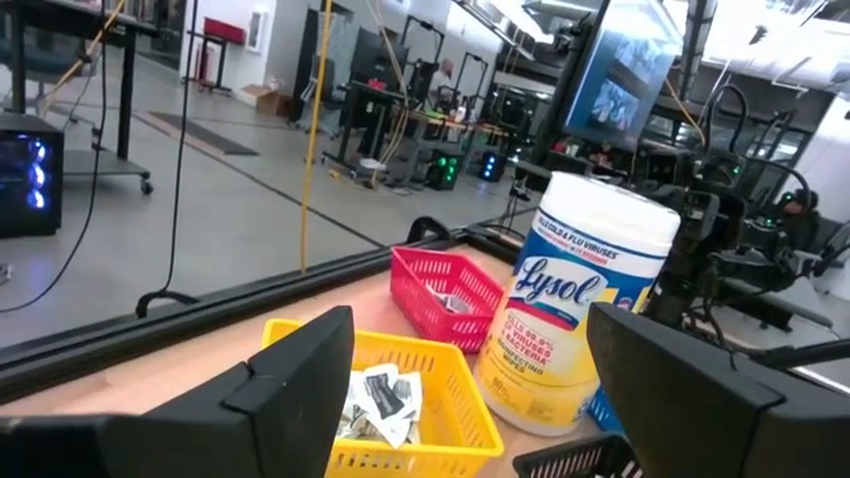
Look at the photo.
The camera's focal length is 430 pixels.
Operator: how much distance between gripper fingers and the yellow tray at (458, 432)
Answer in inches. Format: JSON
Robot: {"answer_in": 8.5}
